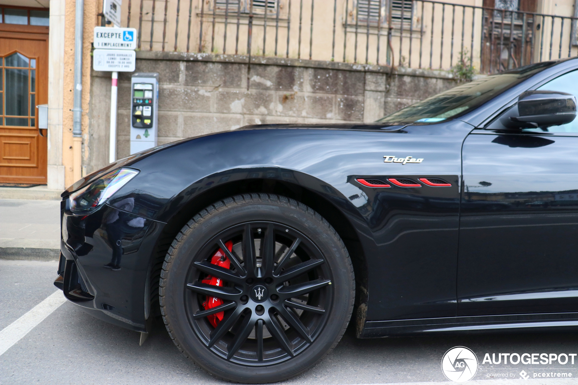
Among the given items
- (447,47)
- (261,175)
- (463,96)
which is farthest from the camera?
(447,47)

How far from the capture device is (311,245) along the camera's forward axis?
5.95ft

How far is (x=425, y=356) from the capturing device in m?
2.19

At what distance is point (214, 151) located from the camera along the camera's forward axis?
185cm

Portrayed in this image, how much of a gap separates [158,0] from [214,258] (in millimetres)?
6650

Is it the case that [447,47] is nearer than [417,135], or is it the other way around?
[417,135]

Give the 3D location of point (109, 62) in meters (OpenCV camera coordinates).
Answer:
(-2.61, -1.89, 6.39)

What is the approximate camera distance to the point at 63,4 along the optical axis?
657 centimetres

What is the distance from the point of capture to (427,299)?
6.09 feet

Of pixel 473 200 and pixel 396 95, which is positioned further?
pixel 396 95

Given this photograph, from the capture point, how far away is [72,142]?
6.67m

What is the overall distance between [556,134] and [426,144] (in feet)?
2.02

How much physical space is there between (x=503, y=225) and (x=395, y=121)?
893 mm

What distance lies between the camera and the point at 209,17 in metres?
7.97

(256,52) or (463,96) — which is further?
(256,52)

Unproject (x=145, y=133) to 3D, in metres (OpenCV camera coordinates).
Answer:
(-2.13, -0.88, 6.52)

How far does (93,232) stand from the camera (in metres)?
1.83

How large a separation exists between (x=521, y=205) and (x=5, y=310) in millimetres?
2912

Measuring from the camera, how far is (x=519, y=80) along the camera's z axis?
2105 millimetres

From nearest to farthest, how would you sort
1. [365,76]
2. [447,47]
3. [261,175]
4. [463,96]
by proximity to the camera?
[261,175] < [463,96] < [365,76] < [447,47]

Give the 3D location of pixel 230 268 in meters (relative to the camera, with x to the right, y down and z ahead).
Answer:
(-0.25, 0.33, 1.90)

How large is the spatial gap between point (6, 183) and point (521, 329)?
25.2 ft

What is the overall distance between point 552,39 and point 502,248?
7.43 meters
